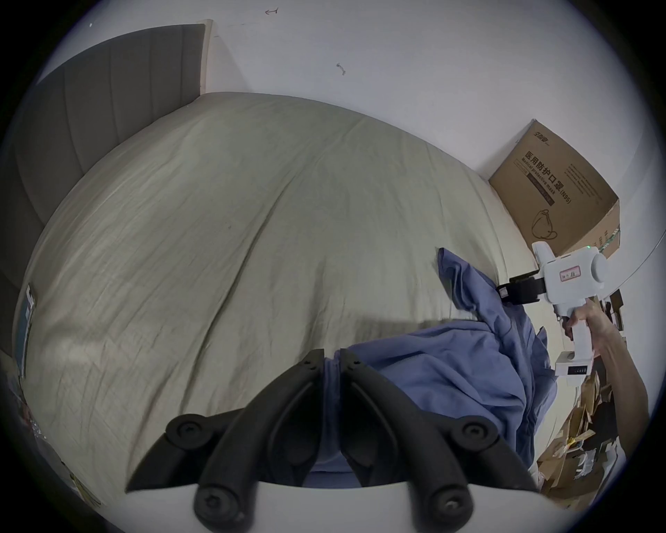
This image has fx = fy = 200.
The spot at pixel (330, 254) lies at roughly 223 mm from the camera.
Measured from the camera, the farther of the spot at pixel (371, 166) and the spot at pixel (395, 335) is the spot at pixel (371, 166).
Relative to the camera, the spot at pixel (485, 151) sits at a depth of 687 mm.
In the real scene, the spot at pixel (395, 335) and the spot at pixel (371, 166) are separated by 330 mm, point to point.
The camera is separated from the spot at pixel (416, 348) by 179 mm.
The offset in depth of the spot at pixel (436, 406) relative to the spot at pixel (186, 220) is -39 mm.
